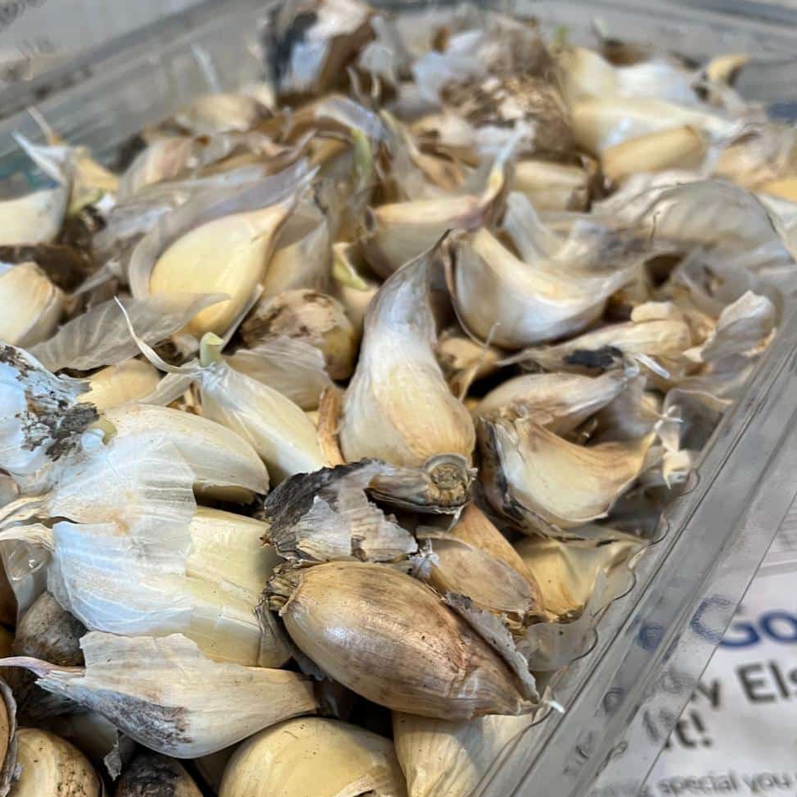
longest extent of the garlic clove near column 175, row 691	4.0cm.
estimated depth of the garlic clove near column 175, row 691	18.7cm.
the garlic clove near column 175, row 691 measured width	1.5cm.
